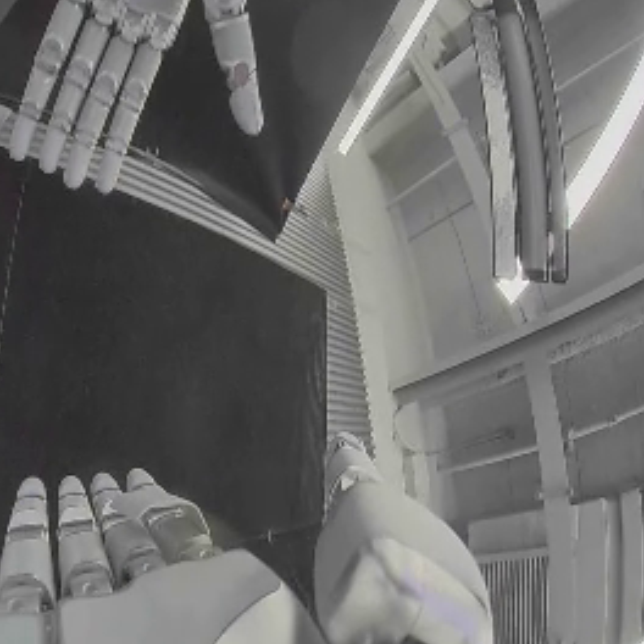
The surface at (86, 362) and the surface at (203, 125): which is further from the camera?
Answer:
surface at (203, 125)
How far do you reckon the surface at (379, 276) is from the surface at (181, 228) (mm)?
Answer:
1551
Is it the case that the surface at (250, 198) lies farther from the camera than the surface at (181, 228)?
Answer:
Yes
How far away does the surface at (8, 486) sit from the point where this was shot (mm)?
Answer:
421
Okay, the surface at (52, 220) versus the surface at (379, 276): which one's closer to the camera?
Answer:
surface at (52, 220)
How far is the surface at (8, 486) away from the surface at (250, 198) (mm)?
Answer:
1086
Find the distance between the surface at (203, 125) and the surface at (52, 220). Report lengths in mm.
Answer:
533
